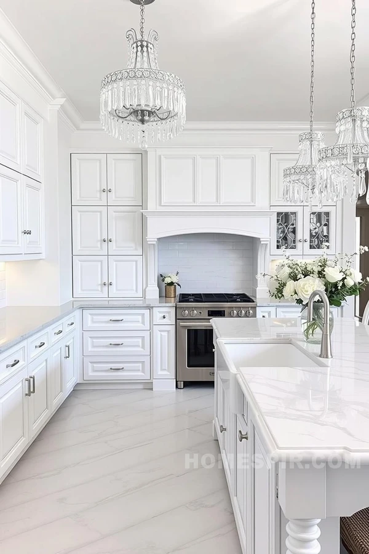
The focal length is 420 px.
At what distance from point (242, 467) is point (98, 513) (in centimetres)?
96

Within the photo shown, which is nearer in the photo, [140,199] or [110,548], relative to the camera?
[110,548]

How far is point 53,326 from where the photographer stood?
3.31m

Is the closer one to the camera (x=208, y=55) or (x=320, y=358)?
(x=320, y=358)

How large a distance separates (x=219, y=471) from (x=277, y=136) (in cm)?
352

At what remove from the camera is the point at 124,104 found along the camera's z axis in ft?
6.08

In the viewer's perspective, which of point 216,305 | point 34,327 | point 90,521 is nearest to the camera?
point 90,521

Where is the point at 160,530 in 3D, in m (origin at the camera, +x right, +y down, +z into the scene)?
(-0.12, 1.27, 2.09)

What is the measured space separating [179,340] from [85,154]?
7.37 feet

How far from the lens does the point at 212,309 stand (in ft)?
13.8

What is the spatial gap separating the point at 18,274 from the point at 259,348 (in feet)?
8.51

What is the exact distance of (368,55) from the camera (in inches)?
119

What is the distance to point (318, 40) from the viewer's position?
2768 mm

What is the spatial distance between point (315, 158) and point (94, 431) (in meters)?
2.56

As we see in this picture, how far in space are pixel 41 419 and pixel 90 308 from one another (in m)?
1.42

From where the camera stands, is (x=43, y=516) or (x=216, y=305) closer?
(x=43, y=516)

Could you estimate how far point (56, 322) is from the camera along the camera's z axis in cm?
340

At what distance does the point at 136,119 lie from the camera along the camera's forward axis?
2004 mm

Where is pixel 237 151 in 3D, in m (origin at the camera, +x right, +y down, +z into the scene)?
(0.56, -1.32, 4.38)

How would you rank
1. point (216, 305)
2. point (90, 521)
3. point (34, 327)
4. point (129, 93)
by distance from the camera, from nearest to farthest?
point (129, 93), point (90, 521), point (34, 327), point (216, 305)

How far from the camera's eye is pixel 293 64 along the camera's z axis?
10.2ft

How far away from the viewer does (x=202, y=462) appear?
2758 mm

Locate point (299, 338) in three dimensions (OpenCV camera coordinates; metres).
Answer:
(0.63, 0.34, 2.29)
